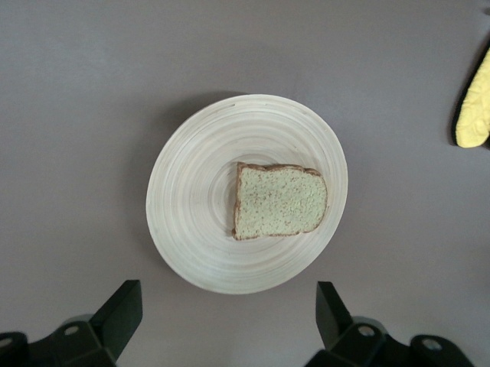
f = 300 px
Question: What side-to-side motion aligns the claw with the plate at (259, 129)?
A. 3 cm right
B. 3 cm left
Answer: A

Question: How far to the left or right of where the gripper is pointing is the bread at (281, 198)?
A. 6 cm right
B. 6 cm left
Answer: A

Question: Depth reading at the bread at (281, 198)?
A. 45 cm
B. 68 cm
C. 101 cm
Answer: A

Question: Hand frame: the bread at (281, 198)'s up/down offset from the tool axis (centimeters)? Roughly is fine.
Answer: 2 cm up

